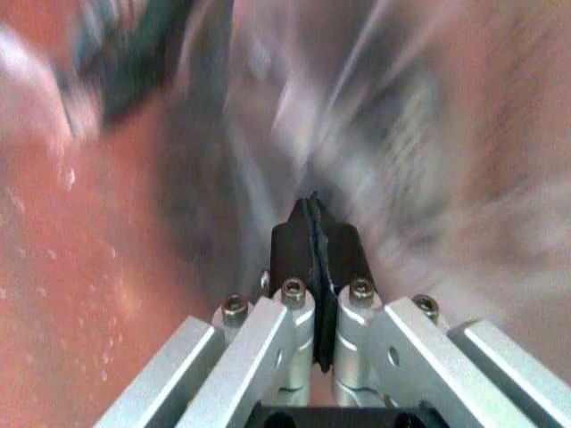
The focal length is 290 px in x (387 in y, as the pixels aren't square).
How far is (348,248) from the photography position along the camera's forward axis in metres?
0.11

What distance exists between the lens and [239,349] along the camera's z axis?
6.9cm

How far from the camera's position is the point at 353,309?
91 mm
